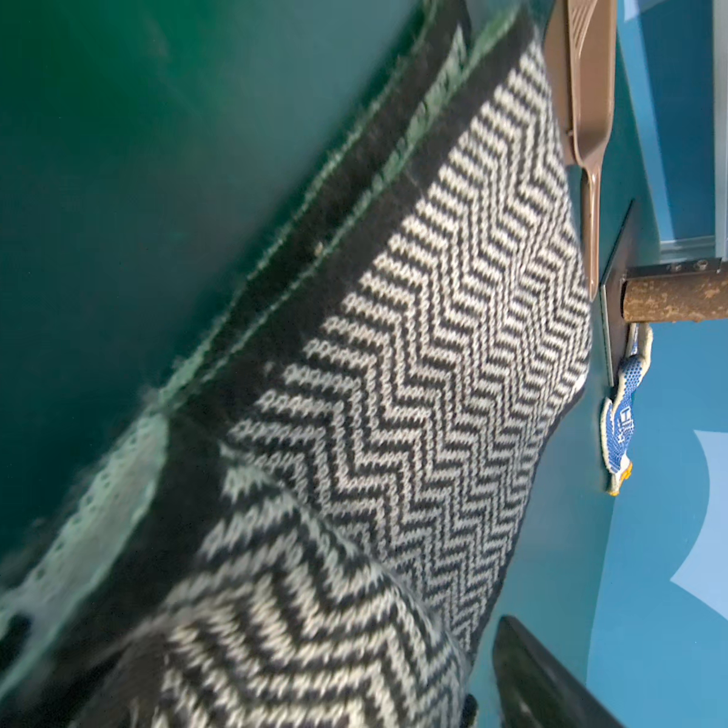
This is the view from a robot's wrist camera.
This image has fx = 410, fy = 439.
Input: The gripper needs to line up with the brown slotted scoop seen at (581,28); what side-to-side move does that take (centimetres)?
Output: Right: 15.0 centimetres
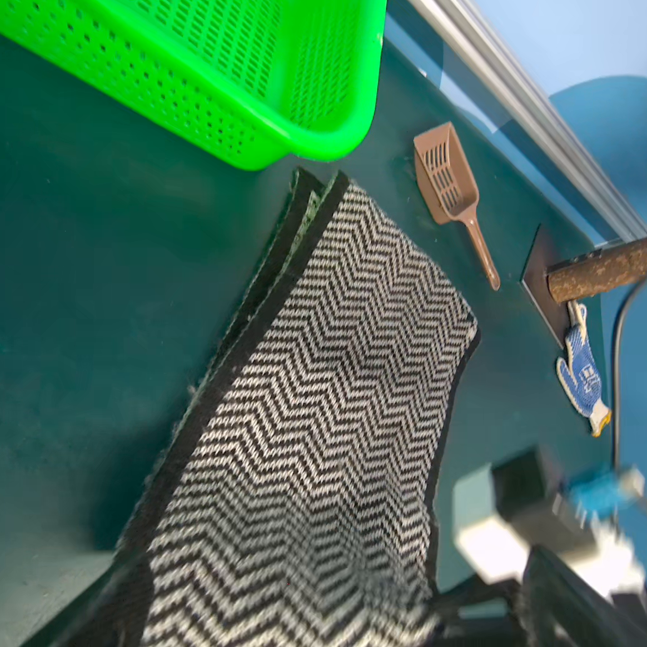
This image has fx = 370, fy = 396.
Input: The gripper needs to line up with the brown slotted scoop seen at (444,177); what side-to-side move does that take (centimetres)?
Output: Right: 12.7 centimetres
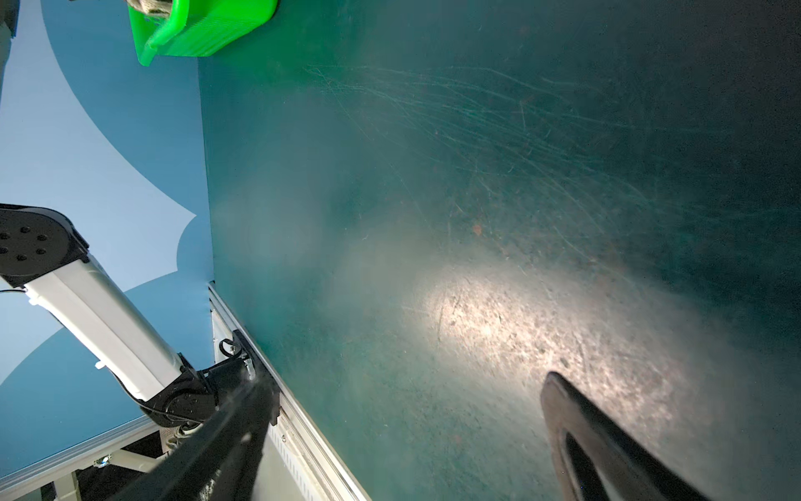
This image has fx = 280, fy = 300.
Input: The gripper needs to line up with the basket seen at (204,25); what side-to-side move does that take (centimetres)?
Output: Left: 21.3 centimetres
